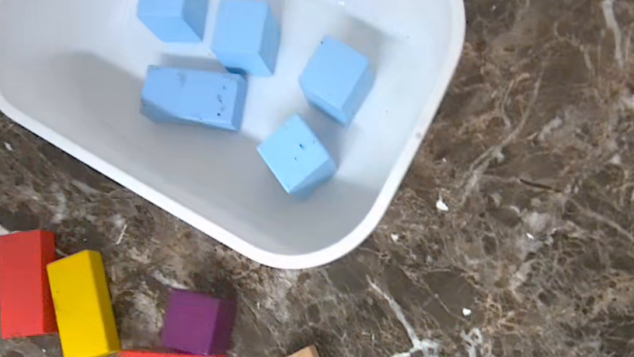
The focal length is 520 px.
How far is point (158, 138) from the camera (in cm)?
33.1
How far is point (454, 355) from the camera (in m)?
0.286
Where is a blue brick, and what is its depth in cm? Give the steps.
Pixel: (300, 162)
Opposite edges: (277, 131), (317, 185)
Size in pixels = sqrt((317 - 277)^2 + (185 - 131)^2) = 67 px
Actual size ≈ 3.5 cm
Distance = focal length * actual size / size in pixels = 520 * 3.5 / 67 = 27.2 cm
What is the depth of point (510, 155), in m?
0.294
